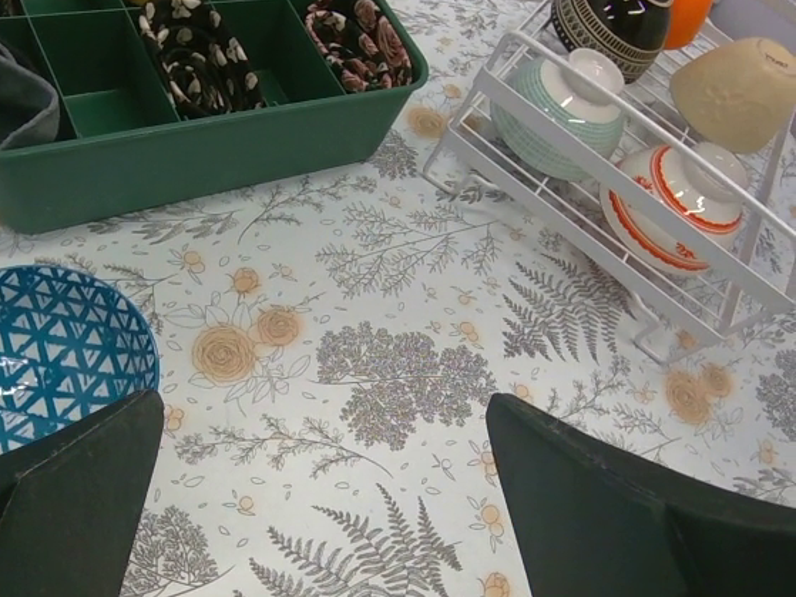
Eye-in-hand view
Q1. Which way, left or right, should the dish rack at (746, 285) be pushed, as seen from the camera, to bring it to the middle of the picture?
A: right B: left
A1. B

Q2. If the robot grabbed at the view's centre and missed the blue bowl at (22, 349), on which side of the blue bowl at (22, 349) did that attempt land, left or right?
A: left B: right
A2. B

